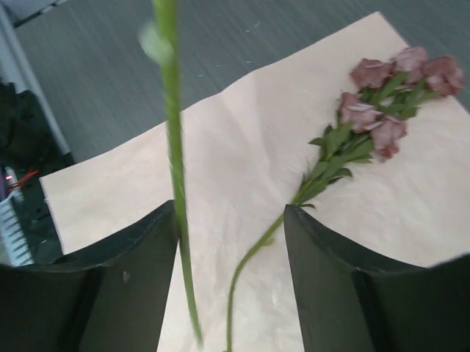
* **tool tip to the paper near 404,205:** 27.7 centimetres
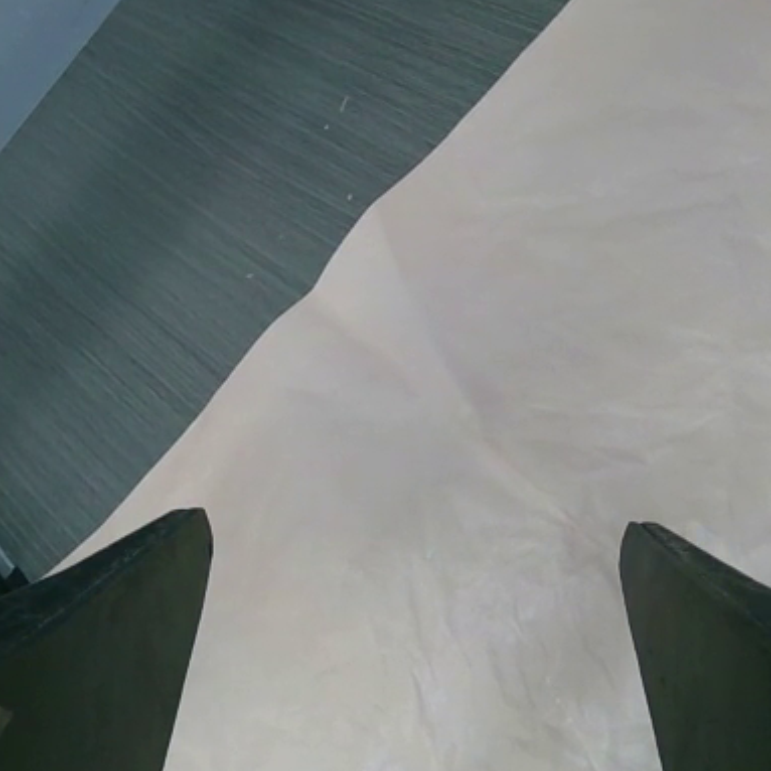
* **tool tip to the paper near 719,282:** 26.1 centimetres
